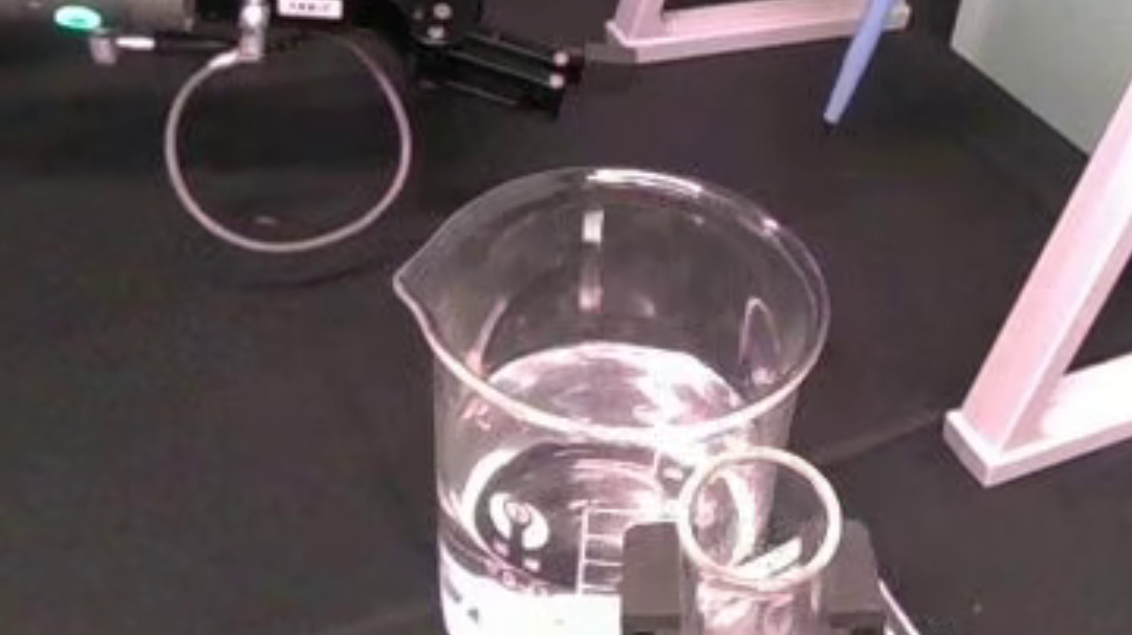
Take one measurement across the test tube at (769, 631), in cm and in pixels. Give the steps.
Actual size ≈ 1.6 cm
Edges: (683, 631), (825, 631)
Size in pixels = 825 - 683 = 142 px
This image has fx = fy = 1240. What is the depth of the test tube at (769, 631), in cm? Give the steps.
Distance = focal length · actual size / size in pixels = 1240 · 1.6 / 142 = 14.0 cm
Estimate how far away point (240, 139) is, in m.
0.52
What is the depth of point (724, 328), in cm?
32.0
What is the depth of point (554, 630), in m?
0.28
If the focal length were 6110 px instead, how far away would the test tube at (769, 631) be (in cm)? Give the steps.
Distance = focal length · actual size / size in pixels = 6110 · 1.6 / 142 = 68.8 cm
